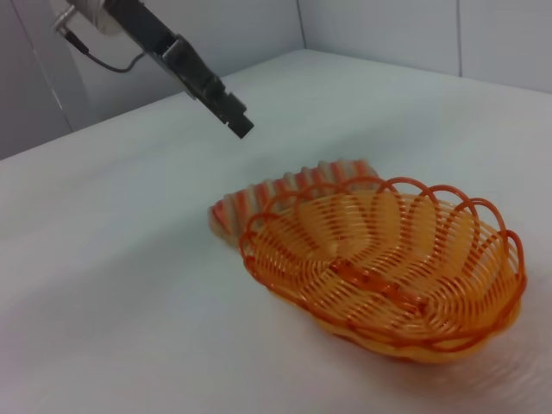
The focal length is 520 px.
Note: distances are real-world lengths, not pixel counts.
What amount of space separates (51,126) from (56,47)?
309 mm

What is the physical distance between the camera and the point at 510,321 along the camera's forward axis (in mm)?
265

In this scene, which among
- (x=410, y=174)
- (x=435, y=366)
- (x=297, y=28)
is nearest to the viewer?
(x=435, y=366)

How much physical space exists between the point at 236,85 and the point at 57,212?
1.331 feet

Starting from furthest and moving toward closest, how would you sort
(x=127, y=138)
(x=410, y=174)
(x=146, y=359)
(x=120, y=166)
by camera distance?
(x=127, y=138), (x=120, y=166), (x=410, y=174), (x=146, y=359)

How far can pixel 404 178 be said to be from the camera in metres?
0.463

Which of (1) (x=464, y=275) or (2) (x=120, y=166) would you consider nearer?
(1) (x=464, y=275)

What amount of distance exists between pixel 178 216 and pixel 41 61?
786mm

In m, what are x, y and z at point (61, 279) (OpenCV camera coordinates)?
(-0.195, 0.063, 0.466)

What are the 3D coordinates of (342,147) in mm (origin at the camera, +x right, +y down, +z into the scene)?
(67, -67, 573)

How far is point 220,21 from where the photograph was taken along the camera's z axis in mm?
941

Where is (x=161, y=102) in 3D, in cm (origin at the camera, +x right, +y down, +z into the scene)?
(-20.8, -18.4, 91.0)

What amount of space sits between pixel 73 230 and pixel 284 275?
279mm

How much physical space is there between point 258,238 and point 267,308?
5.1 centimetres

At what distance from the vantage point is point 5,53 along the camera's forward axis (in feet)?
3.656

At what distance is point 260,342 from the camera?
340mm

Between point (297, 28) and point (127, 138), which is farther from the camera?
point (297, 28)

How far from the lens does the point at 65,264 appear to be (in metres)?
0.486

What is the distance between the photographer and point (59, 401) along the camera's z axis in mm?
336

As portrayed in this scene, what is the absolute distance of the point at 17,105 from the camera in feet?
3.850

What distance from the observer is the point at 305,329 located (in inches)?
13.46

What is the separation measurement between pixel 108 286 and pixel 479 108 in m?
0.426

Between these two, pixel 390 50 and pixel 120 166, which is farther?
pixel 390 50
